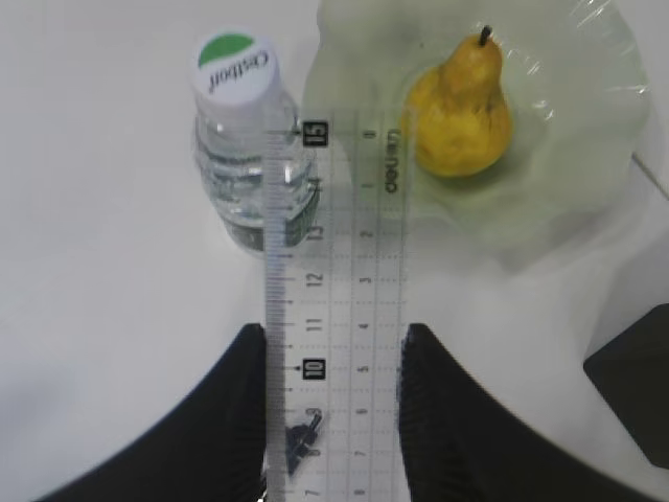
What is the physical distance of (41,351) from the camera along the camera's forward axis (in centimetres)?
32.4

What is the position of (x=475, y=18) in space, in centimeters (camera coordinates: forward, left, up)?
(38.3, -10.3, 15.8)

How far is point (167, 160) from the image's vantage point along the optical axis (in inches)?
14.15

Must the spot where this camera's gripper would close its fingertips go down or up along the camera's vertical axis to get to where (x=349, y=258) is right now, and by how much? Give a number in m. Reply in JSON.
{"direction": "up", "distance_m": 0.019}

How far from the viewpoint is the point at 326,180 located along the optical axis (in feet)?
0.353

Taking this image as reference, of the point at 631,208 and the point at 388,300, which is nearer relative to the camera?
the point at 388,300

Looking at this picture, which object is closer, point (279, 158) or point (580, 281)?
point (279, 158)

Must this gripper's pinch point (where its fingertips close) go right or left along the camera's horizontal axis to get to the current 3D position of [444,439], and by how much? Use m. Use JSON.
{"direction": "right", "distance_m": 0.017}

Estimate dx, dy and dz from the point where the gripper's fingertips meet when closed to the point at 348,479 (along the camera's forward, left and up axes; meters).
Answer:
(0.002, -0.004, -0.034)

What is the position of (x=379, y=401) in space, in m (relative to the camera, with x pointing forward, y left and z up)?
(0.118, -0.010, -0.039)

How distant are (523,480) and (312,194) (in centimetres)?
6.5

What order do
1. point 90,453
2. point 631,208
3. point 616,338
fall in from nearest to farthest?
point 90,453 → point 616,338 → point 631,208

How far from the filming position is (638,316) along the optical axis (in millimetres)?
343

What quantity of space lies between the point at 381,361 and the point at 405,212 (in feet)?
0.114

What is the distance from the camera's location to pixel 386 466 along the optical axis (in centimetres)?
12.3

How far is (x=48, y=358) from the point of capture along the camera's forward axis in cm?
32.3

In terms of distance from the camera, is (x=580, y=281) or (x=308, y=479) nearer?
(x=308, y=479)

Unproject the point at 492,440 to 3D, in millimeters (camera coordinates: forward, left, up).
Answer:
(73, -22, -30)

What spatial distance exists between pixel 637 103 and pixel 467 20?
0.132 metres

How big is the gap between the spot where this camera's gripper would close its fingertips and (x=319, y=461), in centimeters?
2.9

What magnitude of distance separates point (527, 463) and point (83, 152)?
0.365 meters

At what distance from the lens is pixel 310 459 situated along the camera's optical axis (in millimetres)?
121

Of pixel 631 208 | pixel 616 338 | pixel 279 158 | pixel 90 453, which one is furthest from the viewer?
pixel 631 208

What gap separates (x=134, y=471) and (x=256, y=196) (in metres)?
0.187

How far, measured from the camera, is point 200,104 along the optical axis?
19.4 cm

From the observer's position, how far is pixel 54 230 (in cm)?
34.4

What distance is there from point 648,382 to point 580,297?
0.076 meters
